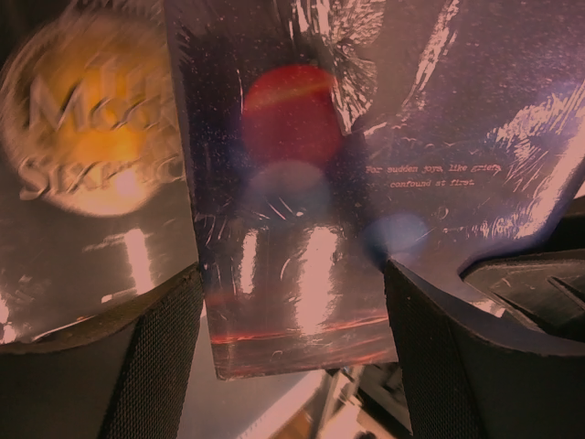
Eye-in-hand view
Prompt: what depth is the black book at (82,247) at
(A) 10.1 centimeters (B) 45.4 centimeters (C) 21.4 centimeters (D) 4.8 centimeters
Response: (C)

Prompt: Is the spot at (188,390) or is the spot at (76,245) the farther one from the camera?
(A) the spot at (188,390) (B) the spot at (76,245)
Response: (A)

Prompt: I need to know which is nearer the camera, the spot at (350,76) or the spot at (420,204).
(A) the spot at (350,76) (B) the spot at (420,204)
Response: (A)

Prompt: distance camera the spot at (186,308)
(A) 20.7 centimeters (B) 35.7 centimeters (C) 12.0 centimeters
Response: (C)

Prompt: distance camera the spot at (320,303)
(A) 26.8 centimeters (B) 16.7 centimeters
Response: (B)

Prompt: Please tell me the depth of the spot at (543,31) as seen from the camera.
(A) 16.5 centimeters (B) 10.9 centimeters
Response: (B)

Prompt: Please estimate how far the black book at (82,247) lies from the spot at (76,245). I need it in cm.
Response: 0.4 centimeters

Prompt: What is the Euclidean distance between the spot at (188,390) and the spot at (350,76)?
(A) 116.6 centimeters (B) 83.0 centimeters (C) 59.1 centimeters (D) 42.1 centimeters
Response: (D)

